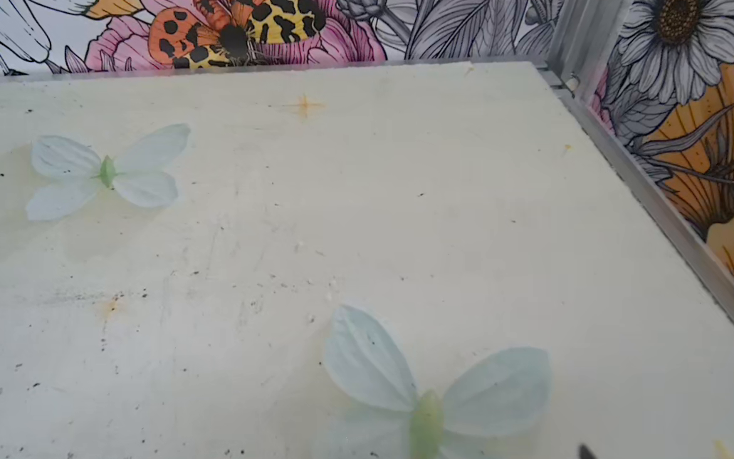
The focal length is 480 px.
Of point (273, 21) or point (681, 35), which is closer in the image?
point (681, 35)

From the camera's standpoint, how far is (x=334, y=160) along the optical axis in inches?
12.38

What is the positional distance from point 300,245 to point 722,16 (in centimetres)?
30.7

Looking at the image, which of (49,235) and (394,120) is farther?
(394,120)

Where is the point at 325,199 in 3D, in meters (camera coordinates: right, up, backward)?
(-0.027, 0.017, -0.291)

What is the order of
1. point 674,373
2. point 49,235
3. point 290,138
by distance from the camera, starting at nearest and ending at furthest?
1. point 674,373
2. point 49,235
3. point 290,138

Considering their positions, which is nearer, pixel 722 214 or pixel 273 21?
pixel 722 214

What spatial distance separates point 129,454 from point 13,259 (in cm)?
13.2

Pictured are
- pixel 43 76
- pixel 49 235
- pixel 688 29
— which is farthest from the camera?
pixel 43 76

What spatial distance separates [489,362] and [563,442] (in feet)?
0.134

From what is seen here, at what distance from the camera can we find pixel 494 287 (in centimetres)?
25.6

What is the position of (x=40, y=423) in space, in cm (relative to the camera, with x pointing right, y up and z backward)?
(-13.7, -7.5, -19.2)

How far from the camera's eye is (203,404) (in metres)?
0.203

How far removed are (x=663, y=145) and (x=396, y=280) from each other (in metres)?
0.261

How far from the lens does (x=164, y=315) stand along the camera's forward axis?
0.230m

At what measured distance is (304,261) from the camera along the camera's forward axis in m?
0.258

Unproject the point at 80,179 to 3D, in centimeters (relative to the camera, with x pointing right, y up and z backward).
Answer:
(-18.1, 2.9, -28.8)

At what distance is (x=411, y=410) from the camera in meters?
0.209

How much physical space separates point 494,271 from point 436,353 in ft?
0.198

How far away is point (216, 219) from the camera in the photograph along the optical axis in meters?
0.273

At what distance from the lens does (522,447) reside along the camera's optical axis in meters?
0.203

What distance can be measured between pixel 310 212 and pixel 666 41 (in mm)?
298

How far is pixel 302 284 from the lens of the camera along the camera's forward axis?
24.8 cm
